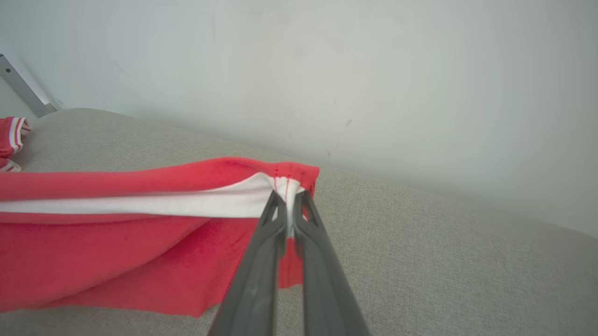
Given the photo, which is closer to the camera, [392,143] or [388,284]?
[388,284]

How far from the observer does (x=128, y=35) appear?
0.461 meters

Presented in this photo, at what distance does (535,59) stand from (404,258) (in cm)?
29.0

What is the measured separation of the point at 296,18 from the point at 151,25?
29.8 centimetres

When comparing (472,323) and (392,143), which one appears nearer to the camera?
(472,323)

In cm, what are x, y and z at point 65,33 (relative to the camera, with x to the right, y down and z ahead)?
(-56.6, -32.5, 52.4)

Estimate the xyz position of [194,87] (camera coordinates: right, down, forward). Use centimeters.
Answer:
(-22.4, -17.2, 49.5)

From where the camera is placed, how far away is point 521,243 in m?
0.270

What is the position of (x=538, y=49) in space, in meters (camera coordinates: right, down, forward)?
(0.287, -0.140, 0.255)

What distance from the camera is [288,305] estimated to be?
20.7cm

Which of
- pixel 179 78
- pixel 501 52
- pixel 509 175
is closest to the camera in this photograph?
pixel 501 52

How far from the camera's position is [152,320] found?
0.196 meters

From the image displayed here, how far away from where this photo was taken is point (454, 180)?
0.422 metres

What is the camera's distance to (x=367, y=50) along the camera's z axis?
327mm

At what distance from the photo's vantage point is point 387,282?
226 mm

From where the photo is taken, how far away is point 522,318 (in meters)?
0.208

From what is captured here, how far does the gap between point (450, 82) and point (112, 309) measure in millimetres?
471

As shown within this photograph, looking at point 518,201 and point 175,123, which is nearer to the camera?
point 518,201

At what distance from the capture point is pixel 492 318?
8.15 inches

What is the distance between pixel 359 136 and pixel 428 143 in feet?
0.384

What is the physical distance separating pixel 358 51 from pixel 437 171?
26.2 cm

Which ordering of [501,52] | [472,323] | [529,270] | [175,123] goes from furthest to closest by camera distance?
[175,123], [501,52], [529,270], [472,323]

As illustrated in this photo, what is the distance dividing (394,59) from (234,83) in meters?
0.291
